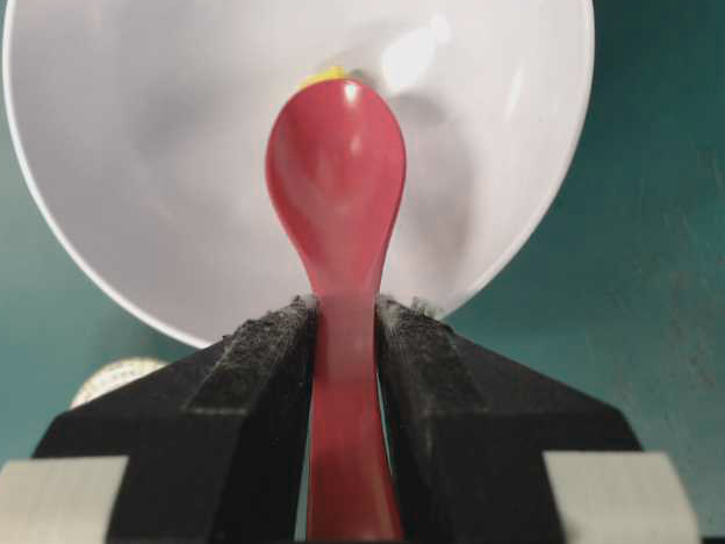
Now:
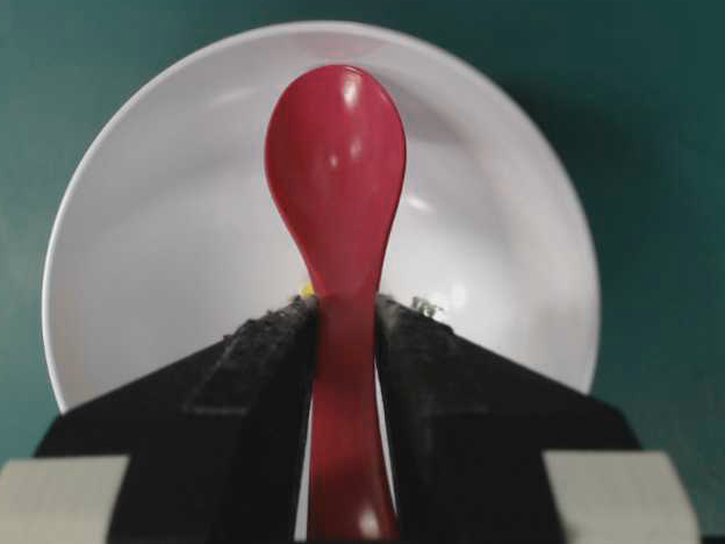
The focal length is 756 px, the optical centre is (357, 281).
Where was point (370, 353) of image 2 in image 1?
moved
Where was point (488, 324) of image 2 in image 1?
[502, 45]
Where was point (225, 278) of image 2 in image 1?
[209, 11]
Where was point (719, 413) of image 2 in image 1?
out of view
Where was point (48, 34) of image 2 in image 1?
out of view
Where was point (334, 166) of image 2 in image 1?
moved
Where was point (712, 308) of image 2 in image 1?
out of view
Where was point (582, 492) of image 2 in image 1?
on the gripper
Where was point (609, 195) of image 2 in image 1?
out of view
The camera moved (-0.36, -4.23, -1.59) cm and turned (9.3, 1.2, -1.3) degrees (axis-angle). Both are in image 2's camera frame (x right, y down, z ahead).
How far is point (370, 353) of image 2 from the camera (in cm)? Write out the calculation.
Same point in image 1: it moved, so can't triangulate
Depth: about 15.9 cm
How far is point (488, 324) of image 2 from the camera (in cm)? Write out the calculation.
Same point in image 1: (502, 45)
Lens distortion: small
With the camera's turn undone = (502, 45) rotated by (-9.3, -1.2, 1.3) degrees = (485, 178)
Shift in y = 178 - 324 = -146 px
Pixels from centre = 178 - 281 = -103 px
Depth = (focal length * move down - pixels from centre * move ahead) / shift = (756 * (-4.23) - (-103) * (-1.59)) / (-146) = (-3197.88 - 163.77) / (-146) = -3361.65 / (-146) = 23.0 cm
